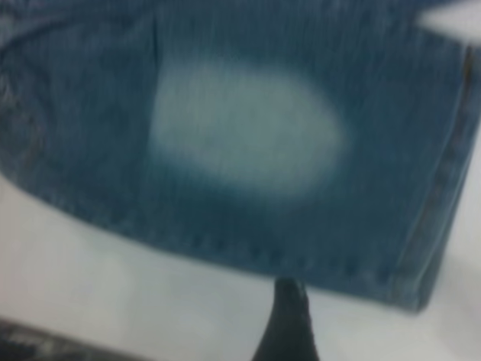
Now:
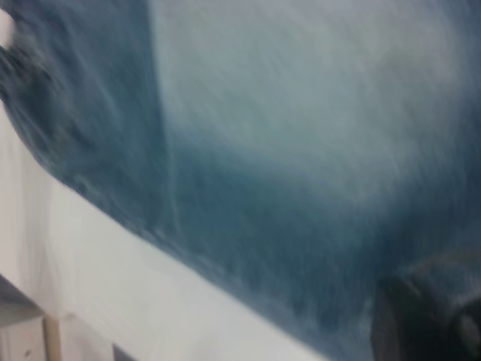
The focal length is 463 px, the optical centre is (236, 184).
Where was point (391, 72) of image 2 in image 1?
[310, 131]
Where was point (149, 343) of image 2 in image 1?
[96, 328]
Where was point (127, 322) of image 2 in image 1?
[72, 315]
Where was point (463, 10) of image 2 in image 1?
[343, 108]
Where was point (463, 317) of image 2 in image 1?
on the gripper
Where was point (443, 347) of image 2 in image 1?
on the gripper
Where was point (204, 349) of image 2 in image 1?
[156, 317]
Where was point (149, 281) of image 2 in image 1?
[106, 274]
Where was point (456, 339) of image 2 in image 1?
on the gripper
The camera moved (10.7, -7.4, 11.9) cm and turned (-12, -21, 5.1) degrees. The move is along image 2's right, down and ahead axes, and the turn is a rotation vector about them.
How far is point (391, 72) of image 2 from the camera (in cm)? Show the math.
Match in image 1: (310, 131)
Lens distortion: small
Without the rotation = (310, 131) rotated by (12, 21, -5.1) degrees = (503, -4)
Shift in x = 503 − 391 = 112 px
Pixels from centre = 503 − 236 = 267 px
Depth = (focal length × move right − pixels from centre × move ahead) / shift = (463 × 10.7 − 267 × 11.9) / 112 = (4954.1 − 3177.3) / 112 = 1776.8 / 112 = 15.9 cm
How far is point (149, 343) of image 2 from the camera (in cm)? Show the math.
Match in image 1: (96, 328)
Lens distortion: small
Without the rotation = (96, 328) rotated by (12, 21, -5.1) degrees = (280, 226)
Shift in x = 280 − 149 = 131 px
Pixels from centre = 280 − 236 = 44 px
Depth = (focal length × move right − pixels from centre × move ahead) / shift = (463 × 10.7 − 44 × 11.9) / 131 = (4954.1 − 523.6) / 131 = 4430.5 / 131 = 33.8 cm
